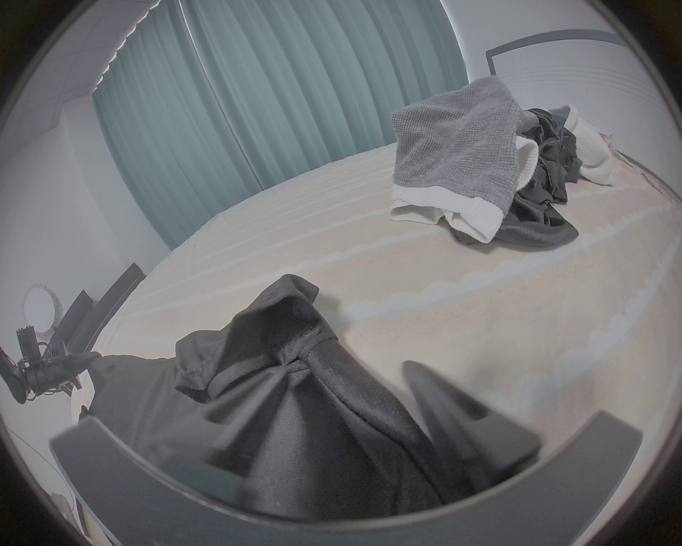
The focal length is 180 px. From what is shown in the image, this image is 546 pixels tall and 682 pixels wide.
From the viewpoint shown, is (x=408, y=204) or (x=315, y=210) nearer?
(x=408, y=204)

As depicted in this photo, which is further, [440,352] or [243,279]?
[243,279]

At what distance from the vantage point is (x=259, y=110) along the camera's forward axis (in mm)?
979

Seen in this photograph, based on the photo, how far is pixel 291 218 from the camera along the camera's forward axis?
0.34m

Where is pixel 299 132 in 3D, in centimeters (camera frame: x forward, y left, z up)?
(109.9, 29.0, 100.1)

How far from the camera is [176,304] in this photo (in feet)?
0.85

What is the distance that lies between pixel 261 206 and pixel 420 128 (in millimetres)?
552

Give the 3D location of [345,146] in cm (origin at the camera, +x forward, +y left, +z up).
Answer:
(116.4, -3.4, 90.0)

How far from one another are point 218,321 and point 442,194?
10.28 inches

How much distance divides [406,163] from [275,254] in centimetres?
21.1

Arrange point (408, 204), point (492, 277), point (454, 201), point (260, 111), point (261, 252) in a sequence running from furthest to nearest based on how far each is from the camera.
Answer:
point (260, 111) > point (261, 252) > point (408, 204) > point (454, 201) > point (492, 277)

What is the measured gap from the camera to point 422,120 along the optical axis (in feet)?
0.55

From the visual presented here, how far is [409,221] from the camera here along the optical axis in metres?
0.19

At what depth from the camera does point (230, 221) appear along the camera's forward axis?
2.036 ft

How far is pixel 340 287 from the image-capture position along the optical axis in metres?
0.15

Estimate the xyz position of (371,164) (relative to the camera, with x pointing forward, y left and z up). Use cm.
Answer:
(49.8, -9.3, 32.1)

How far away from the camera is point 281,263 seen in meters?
0.22

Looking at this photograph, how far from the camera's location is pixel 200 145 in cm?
110.3

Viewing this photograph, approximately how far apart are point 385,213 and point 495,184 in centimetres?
13.5

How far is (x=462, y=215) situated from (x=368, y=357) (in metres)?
0.13

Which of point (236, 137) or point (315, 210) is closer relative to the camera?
point (315, 210)

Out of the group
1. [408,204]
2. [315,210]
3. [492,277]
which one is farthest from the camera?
[315,210]

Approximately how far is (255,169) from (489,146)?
1593mm
